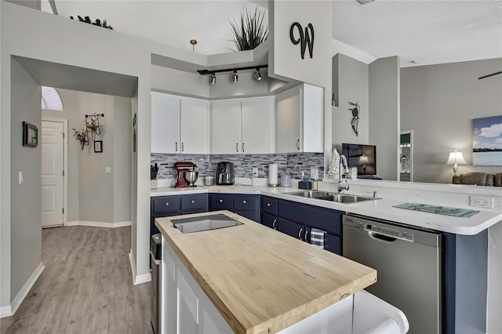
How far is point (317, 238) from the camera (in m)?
2.201
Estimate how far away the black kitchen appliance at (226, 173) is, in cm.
367.4
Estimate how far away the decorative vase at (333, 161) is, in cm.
298.0
